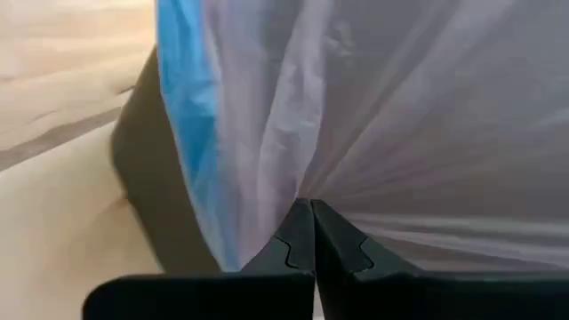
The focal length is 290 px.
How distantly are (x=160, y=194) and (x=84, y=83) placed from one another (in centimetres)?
11.0

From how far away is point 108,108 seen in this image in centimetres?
22.5

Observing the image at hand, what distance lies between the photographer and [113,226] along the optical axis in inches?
7.47

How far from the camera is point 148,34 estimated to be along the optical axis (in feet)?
0.969

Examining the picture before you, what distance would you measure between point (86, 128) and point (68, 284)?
0.106 metres

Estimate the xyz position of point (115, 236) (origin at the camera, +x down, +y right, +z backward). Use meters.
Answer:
(0.049, -0.113, -0.188)

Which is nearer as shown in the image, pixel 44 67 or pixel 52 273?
pixel 52 273

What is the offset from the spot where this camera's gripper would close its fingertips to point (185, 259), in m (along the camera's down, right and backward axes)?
(0.046, -0.079, -0.084)

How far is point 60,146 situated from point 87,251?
0.071 m

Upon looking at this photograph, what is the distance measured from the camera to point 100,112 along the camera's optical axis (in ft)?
0.715

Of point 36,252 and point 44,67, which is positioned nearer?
point 36,252

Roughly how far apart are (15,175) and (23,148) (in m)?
0.019

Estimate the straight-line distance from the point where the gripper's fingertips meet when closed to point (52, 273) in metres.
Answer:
0.151

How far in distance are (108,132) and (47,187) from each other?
0.198 ft

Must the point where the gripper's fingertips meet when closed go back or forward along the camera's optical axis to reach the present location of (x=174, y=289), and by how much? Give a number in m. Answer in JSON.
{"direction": "back", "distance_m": 0.075}

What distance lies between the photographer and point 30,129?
0.177 m

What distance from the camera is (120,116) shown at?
212 millimetres

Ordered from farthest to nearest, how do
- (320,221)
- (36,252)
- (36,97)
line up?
(36,97), (36,252), (320,221)

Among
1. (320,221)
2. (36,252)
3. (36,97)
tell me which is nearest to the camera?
(320,221)

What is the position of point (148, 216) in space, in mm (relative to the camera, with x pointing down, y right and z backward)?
(38, -98, -203)

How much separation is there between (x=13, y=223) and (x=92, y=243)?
0.039 metres

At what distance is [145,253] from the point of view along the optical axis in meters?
0.199

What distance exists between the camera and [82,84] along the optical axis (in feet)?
0.710

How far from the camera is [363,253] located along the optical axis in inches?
2.52

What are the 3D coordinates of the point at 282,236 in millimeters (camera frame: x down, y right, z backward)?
(19, -1, -72)

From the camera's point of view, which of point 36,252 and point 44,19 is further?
point 44,19

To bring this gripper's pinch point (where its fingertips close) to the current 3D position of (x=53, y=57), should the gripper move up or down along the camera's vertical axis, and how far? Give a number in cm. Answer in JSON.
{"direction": "up", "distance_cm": 9.6}
